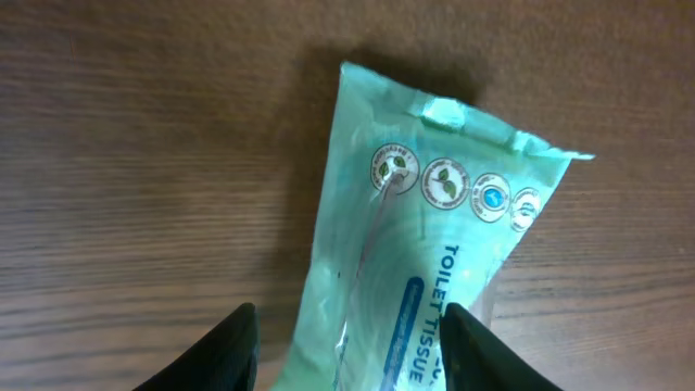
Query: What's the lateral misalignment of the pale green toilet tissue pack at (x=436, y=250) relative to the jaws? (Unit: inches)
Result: Right: 1.0 in.
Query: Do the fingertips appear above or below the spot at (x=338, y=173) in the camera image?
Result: Below.
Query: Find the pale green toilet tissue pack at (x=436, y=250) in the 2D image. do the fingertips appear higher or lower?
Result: Lower.
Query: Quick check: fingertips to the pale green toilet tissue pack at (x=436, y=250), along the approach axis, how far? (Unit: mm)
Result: 9 mm.
